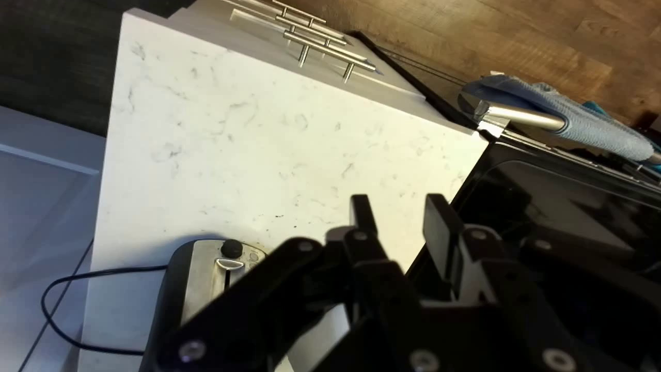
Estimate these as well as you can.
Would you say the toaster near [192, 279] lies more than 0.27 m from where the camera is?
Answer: Yes.
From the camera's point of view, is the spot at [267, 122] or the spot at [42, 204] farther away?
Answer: The spot at [42, 204] is more distant.
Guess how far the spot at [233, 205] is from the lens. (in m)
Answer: It's 0.536 m away.
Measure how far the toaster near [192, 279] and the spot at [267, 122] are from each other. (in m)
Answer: Roughly 0.221 m.
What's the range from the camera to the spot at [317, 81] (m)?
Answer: It's roughly 0.472 m from the lens.
